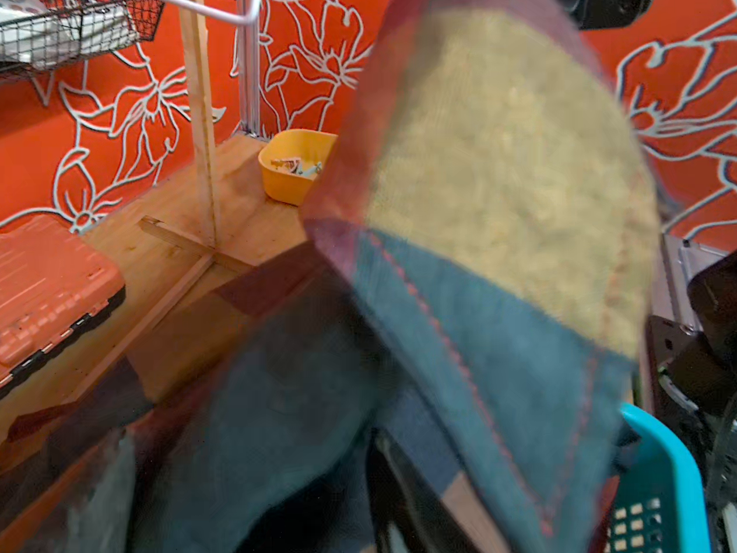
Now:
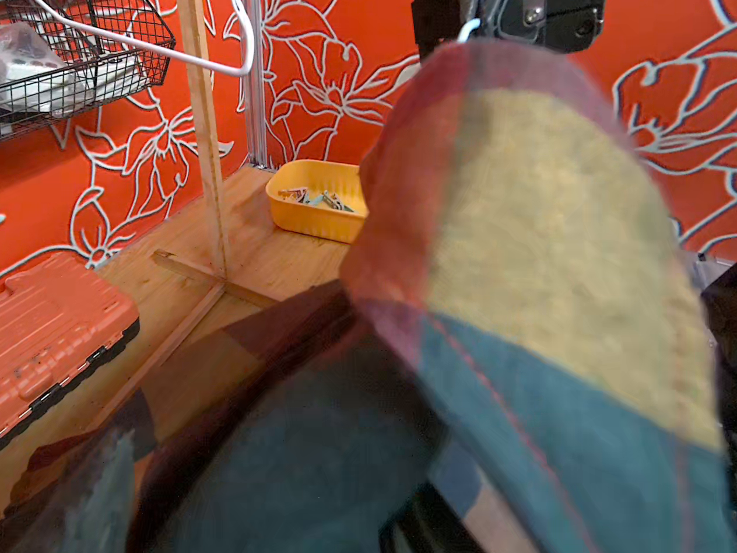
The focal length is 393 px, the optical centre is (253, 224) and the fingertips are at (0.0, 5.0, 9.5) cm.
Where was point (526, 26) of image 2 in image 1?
out of view
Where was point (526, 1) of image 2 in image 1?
out of view
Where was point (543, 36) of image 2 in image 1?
[583, 7]
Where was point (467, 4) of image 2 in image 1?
out of view
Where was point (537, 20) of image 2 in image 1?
out of view
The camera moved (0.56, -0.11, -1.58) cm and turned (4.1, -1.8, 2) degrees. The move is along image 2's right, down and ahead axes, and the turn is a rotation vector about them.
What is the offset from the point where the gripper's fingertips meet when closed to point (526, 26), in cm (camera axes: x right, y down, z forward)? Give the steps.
Match in image 1: out of view, so can't triangulate
Depth: about 22.2 cm
Right of the camera: about 15.4 cm
Down from the camera: about -10.5 cm
Offset = (right, down, depth) - fingertips = (15.4, -10.5, 22.2) - (0.0, 5.0, 9.5) = (15.4, -15.5, 12.7) cm
If I closed now, would that point be between the fingertips? no
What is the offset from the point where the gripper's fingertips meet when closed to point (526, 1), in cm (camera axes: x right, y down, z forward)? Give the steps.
Match in image 1: out of view, so can't triangulate
Depth: about 21.8 cm
Right of the camera: about 15.2 cm
Down from the camera: about -11.6 cm
Offset = (right, down, depth) - fingertips = (15.2, -11.6, 21.8) - (0.0, 5.0, 9.5) = (15.2, -16.6, 12.3) cm
If I closed now, would that point be between the fingertips? no
